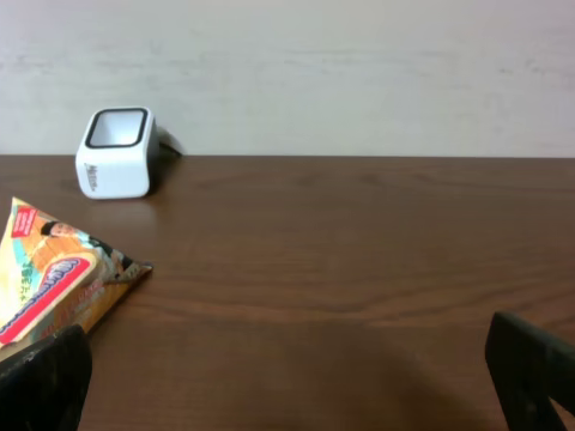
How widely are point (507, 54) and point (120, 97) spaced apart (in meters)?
0.543

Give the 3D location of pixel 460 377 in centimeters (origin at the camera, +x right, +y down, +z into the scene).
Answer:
(12.0, 11.3, 27.1)

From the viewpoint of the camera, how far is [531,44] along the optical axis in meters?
0.511

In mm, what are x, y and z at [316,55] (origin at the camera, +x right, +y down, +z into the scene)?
(39, -217, 526)

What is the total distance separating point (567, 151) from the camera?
585mm

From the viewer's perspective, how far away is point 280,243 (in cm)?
40.7

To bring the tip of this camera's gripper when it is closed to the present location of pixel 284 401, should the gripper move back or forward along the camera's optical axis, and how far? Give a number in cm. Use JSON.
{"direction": "forward", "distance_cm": 16.3}

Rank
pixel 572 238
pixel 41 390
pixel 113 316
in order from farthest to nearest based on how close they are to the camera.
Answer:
pixel 572 238 > pixel 113 316 > pixel 41 390

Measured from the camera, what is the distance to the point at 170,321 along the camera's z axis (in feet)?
1.045

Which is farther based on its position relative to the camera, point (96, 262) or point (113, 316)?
point (113, 316)

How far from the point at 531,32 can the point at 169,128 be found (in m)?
0.514

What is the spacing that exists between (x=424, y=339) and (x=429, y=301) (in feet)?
0.146

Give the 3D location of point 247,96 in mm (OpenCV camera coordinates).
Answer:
(-58, -172, 559)

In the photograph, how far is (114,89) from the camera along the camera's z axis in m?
0.559

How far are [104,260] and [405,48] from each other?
17.76 inches

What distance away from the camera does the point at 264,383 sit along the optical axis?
26.9cm

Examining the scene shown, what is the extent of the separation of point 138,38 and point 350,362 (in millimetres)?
490

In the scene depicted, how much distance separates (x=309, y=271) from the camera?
0.369 m

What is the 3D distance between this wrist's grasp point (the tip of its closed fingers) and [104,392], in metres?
0.227

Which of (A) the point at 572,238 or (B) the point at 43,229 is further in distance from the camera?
(A) the point at 572,238

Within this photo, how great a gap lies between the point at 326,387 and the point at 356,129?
40.5cm

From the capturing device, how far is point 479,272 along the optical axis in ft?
1.198

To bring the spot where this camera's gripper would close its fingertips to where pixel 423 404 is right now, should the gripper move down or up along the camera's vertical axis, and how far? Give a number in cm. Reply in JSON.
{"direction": "down", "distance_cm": 8.9}

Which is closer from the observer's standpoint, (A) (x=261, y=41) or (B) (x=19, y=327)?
(B) (x=19, y=327)

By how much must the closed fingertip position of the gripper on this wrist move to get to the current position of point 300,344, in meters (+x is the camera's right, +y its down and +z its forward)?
(0.011, 0.064, 0.203)

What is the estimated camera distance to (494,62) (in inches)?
20.63

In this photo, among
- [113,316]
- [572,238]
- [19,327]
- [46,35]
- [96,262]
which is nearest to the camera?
[19,327]
